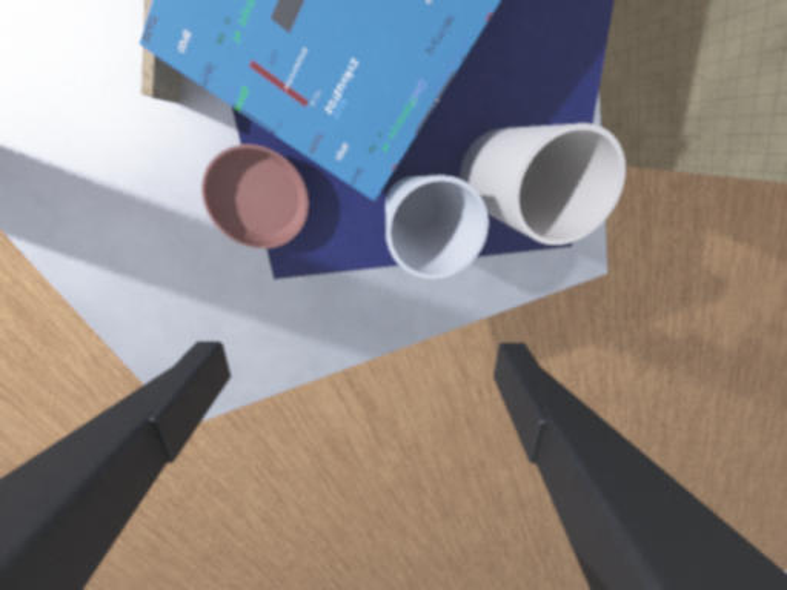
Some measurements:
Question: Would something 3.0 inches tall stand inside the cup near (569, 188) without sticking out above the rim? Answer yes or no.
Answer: Yes.

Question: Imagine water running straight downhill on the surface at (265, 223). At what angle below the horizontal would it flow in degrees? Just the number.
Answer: 0

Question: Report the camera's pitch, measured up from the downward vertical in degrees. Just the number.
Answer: 26

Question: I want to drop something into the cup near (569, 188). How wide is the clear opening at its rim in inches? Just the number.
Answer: 2.8

